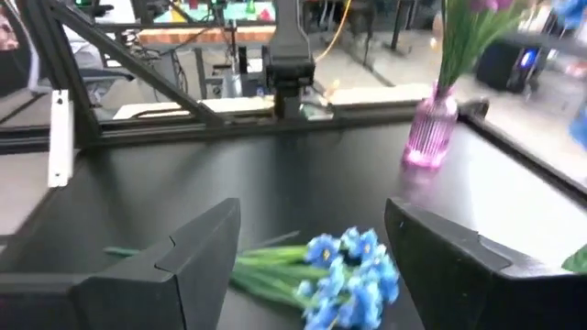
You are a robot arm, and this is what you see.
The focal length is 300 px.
In this image, the depth of the purple vase at pixel x=435, y=119 is roughly 444 mm.
The lateral shift required before the jaws line up with the purple vase at pixel x=435, y=119 is 204 mm right.
